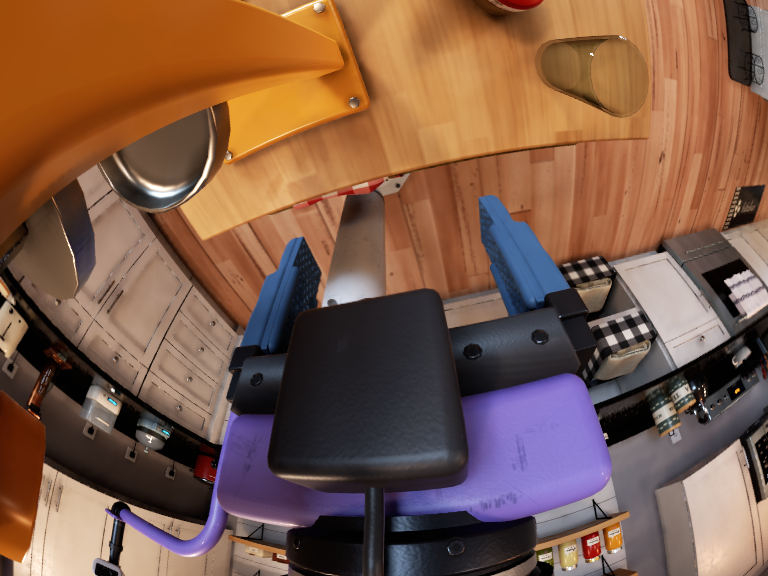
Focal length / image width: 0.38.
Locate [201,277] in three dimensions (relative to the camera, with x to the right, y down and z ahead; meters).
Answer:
(-1.167, -0.067, 1.603)

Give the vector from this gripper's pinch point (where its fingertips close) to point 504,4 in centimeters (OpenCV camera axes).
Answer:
(9.5, -20.7, -1.3)

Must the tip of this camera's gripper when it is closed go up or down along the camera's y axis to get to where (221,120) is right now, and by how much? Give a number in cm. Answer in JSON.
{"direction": "up", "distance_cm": 5.4}

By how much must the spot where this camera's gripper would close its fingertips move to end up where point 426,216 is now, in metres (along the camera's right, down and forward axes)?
(0.198, -0.314, 1.196)

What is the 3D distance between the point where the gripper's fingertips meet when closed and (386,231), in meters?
1.280

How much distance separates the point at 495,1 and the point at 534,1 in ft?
0.111

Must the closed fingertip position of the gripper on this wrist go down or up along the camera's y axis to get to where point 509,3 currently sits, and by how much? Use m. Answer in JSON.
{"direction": "up", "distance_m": 0.205}

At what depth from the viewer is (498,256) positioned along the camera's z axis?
123 millimetres

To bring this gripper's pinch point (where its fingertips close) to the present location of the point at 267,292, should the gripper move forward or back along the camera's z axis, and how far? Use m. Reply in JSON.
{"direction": "back", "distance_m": 0.033}

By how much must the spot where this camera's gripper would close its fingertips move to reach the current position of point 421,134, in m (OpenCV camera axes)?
(0.035, -0.137, 0.124)

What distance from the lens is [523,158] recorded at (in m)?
1.122

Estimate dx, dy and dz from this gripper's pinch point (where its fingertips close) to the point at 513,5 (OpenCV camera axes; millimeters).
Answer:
(102, -205, -16)

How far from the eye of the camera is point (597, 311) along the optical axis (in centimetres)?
158.9

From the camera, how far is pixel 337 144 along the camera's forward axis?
0.287 m

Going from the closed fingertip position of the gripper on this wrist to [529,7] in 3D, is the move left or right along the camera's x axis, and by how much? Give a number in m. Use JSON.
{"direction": "right", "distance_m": 0.117}

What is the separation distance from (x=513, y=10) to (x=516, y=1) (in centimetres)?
1.8

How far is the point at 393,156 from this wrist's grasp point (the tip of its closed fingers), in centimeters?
18.5

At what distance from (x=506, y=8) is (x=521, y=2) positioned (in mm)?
19

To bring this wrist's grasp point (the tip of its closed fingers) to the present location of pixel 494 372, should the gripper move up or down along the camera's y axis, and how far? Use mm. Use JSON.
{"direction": "down", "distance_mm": 48}

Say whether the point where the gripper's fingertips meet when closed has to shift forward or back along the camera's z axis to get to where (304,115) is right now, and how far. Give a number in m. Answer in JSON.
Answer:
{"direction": "forward", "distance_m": 0.093}
